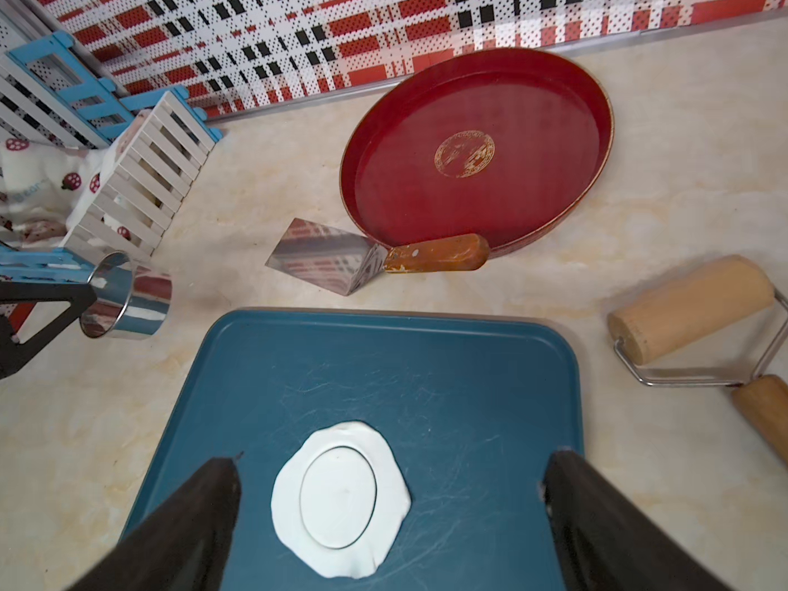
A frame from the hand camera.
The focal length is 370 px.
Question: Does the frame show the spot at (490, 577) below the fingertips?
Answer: Yes.

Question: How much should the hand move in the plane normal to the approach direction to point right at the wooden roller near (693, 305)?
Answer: Shift 0.206 metres right and 0.045 metres down.

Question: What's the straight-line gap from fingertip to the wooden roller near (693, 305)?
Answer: About 0.262 metres from the wooden roller near (693, 305).

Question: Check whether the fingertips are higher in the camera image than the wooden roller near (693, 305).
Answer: No.

